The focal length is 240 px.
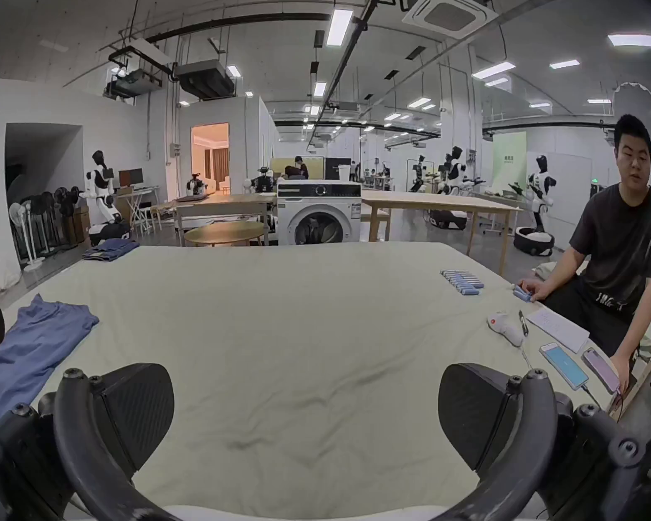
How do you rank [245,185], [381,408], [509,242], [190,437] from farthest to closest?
[509,242]
[245,185]
[381,408]
[190,437]

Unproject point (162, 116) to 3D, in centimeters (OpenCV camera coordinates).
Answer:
(-402.4, -360.7, 425.2)

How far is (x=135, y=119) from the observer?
3.904 meters

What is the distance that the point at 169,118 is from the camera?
4.463m

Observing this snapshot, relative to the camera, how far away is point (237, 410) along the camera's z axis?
0.315m

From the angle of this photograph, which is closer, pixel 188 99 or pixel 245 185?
pixel 245 185

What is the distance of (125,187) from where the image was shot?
3.778 m

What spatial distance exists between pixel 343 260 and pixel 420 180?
6193 millimetres

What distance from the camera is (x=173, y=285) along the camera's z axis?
68.5cm

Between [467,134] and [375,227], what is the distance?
594.2 cm

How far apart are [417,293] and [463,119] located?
694.4cm

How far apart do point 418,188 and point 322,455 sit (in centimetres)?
700.0

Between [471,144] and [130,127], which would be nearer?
[130,127]

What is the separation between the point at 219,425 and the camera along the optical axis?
0.923 feet

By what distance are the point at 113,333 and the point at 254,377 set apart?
39.6cm

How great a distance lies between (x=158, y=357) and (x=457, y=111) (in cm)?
752.2

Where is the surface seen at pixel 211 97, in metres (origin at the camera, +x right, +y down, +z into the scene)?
(-2.925, -4.284, 4.768)

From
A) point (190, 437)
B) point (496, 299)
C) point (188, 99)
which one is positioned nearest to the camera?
point (190, 437)

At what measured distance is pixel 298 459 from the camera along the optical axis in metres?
0.249

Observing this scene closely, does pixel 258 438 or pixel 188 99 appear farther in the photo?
pixel 188 99

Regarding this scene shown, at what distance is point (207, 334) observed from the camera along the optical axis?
484 millimetres

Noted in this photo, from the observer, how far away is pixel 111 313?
0.479 metres

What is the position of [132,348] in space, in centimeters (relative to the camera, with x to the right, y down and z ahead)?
(-42.3, 20.5, 38.8)
